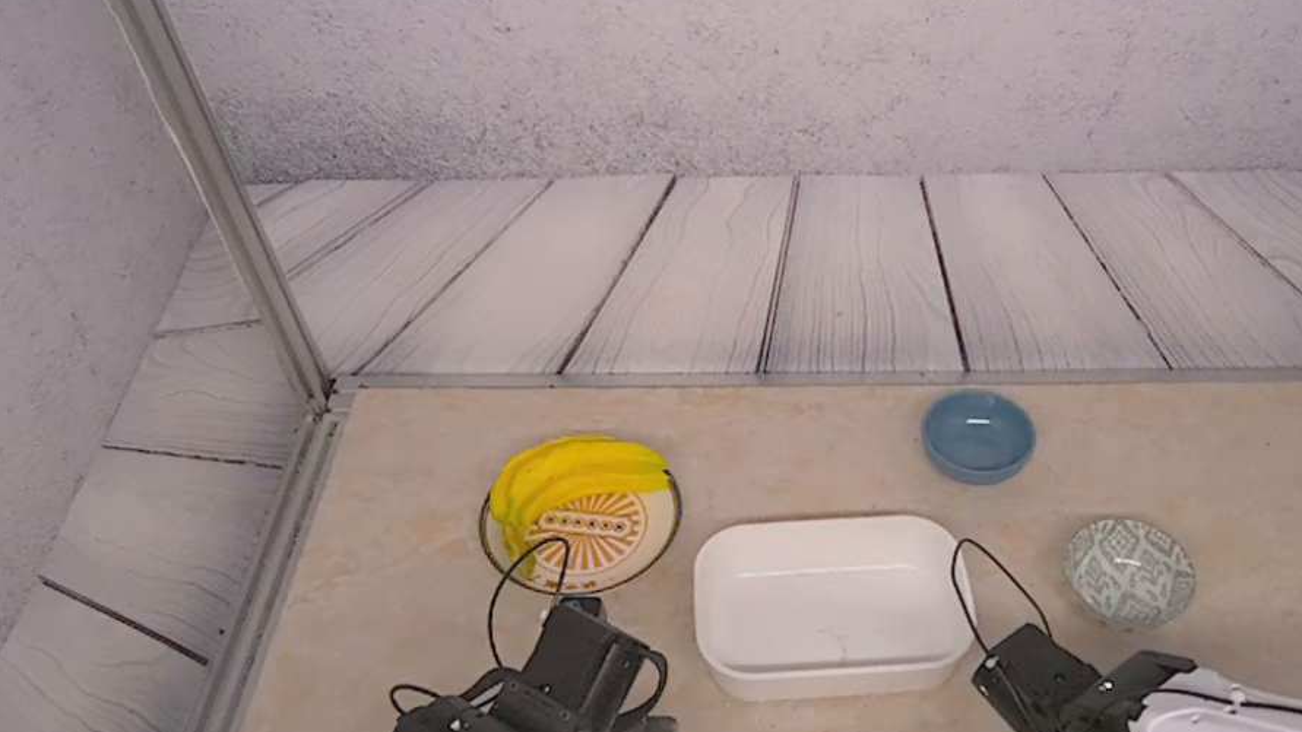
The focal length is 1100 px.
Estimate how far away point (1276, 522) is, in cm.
110.5
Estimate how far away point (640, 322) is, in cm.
121.3
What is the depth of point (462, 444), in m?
1.191
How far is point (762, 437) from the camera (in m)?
1.192
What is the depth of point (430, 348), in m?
1.242
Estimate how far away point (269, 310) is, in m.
1.161
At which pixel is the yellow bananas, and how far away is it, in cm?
(534, 478), 107.4 cm
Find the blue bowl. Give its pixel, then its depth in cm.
(969, 436), 115.5 cm
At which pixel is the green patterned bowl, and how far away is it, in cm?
(1127, 574), 105.0 cm
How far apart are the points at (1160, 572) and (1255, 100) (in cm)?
44.5
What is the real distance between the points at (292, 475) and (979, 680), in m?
0.816
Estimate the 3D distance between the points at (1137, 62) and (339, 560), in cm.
88.7
